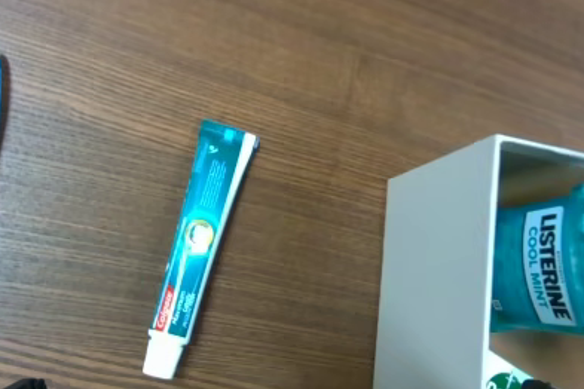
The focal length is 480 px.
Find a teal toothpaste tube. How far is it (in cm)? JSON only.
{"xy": [226, 143], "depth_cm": 27.8}
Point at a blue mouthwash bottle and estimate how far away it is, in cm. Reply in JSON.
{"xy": [583, 276], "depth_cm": 21.0}
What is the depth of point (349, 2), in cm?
32.2
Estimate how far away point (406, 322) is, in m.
0.265
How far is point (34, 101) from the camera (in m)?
0.258
